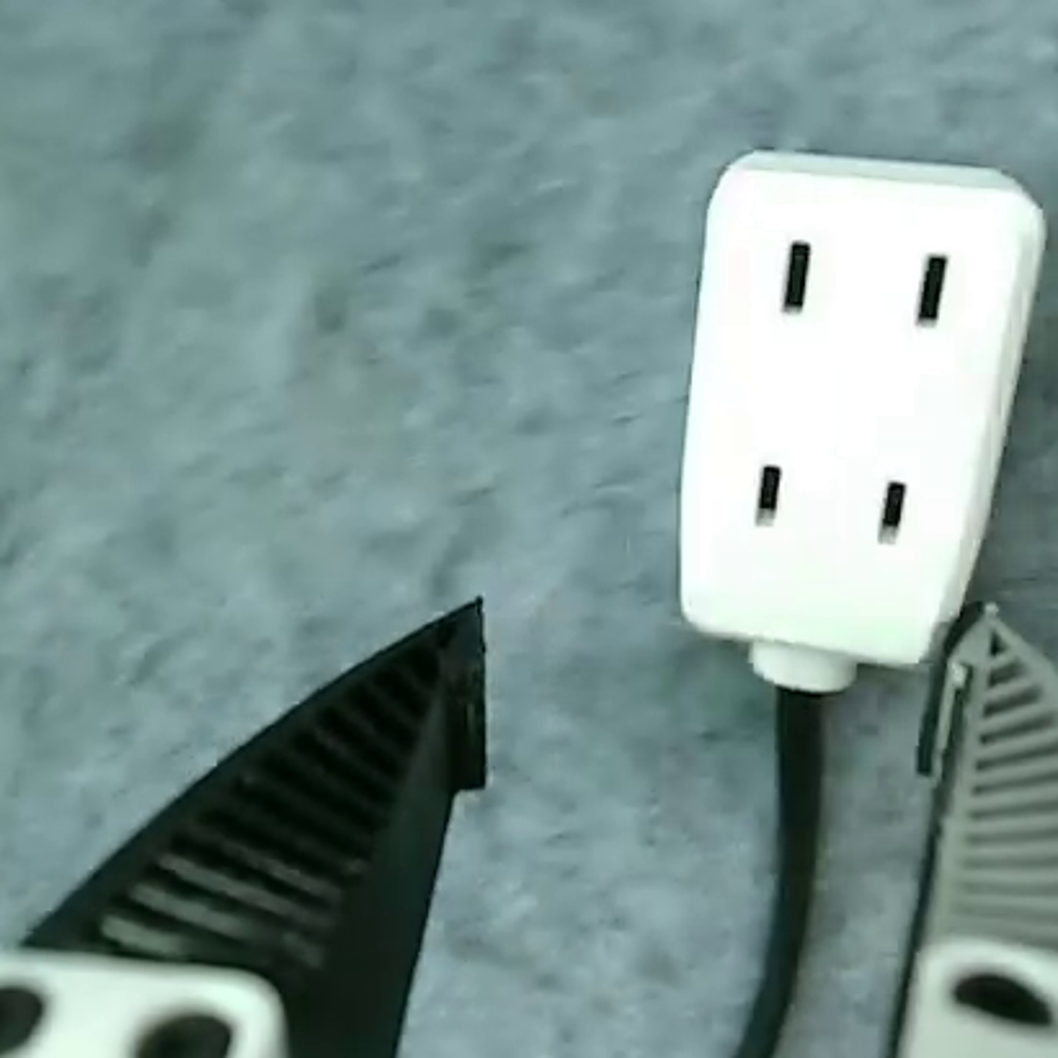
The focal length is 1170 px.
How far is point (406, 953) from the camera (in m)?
0.105
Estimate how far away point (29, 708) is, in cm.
16.2
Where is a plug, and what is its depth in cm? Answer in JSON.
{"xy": [865, 300], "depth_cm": 11.7}
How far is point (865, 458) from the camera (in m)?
0.122
